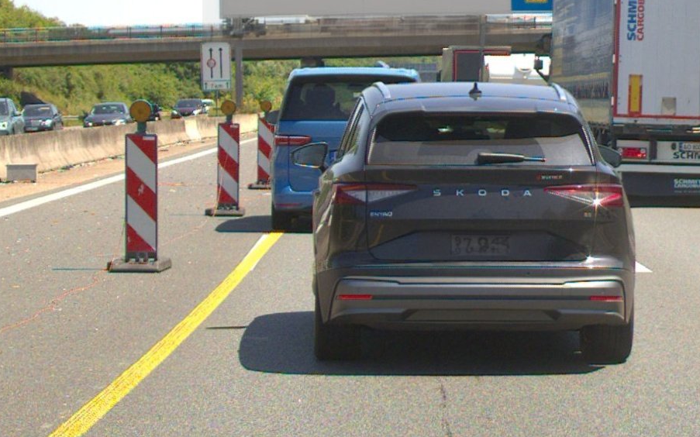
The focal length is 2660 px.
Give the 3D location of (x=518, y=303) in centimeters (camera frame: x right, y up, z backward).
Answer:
(89, -45, -1398)

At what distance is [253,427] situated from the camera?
1230 cm

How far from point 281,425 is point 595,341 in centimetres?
281

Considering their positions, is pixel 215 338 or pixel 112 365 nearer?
pixel 112 365

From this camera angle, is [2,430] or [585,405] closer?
[2,430]

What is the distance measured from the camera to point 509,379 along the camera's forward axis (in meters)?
14.4

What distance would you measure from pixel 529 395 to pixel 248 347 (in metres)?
3.06

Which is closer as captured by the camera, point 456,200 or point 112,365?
point 456,200

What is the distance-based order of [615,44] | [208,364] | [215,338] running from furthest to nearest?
1. [615,44]
2. [215,338]
3. [208,364]

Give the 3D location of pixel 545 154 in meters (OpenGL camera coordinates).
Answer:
(1.04, 0.34, -14.16)

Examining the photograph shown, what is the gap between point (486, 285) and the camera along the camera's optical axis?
14.0 metres

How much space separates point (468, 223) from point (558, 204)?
494 millimetres

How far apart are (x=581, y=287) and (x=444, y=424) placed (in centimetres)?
180

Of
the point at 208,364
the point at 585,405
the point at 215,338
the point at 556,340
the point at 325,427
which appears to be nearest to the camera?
the point at 325,427

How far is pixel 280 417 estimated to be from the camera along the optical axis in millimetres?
12793

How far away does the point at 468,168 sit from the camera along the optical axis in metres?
14.1

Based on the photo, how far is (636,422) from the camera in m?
12.5

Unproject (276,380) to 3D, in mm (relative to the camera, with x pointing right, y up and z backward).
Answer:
(-394, -868, -14369)

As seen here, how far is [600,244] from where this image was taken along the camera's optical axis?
46.2ft

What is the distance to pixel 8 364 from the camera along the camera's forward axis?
15.1 metres

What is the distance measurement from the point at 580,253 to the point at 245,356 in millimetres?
2450

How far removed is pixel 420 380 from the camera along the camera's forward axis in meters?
14.4

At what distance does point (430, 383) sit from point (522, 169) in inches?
48.9
